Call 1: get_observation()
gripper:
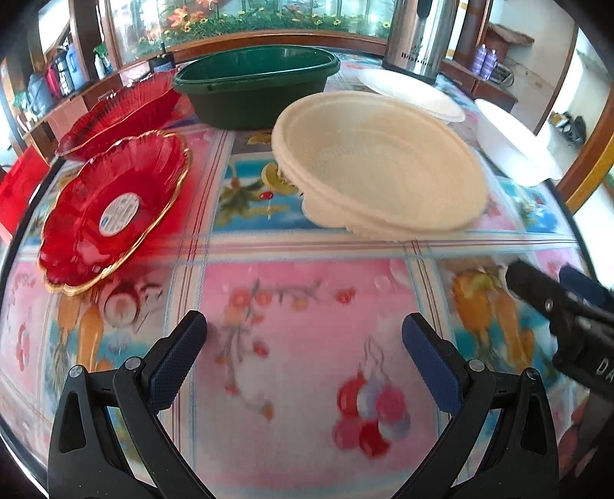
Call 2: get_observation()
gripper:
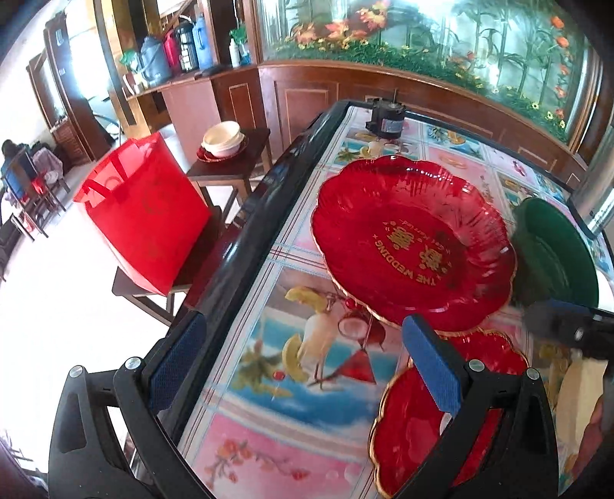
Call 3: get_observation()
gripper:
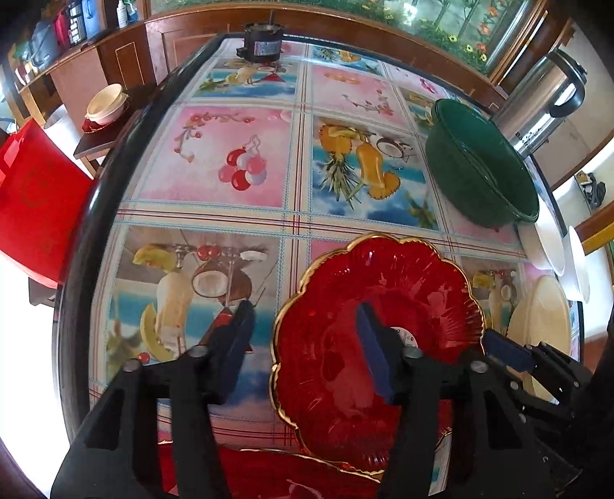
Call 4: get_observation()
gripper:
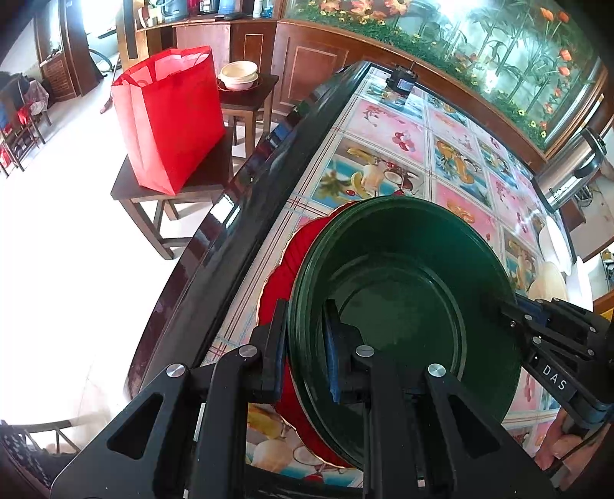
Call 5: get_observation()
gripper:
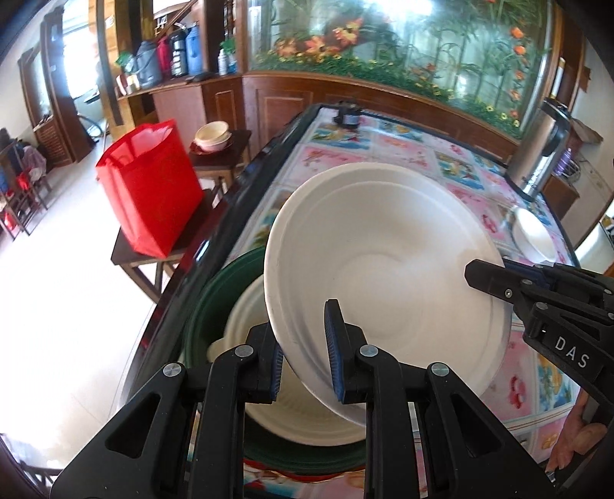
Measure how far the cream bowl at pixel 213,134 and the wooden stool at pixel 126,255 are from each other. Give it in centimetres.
~59.8cm

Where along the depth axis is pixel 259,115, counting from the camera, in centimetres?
Its depth is about 125.3cm.

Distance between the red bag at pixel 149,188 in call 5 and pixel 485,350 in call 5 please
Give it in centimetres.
Close to 59.1cm.

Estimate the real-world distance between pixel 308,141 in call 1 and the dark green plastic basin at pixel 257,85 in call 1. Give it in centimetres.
My estimate is 7.0cm.

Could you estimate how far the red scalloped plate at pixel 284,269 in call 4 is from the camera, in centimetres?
Its depth is about 14.5cm.

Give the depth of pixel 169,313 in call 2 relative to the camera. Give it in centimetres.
Close to 75.7cm.

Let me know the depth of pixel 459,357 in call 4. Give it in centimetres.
Close to 14.7cm.

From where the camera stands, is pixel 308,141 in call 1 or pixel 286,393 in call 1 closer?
pixel 286,393 in call 1

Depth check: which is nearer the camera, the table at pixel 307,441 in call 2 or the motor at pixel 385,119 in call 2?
The table is in front.

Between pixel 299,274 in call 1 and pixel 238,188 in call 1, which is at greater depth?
The farther one is pixel 238,188 in call 1.

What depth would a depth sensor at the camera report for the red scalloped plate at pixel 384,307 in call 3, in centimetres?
It's about 15.9cm away.

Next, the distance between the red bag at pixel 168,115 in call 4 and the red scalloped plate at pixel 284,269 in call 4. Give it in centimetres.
Best guess: 40.2cm.

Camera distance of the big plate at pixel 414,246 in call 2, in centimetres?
Roughly 22.4cm from the viewpoint.

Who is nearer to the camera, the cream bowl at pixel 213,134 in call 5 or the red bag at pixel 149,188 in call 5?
The red bag is closer to the camera.

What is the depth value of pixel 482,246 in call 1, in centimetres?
Maybe 14.9cm.

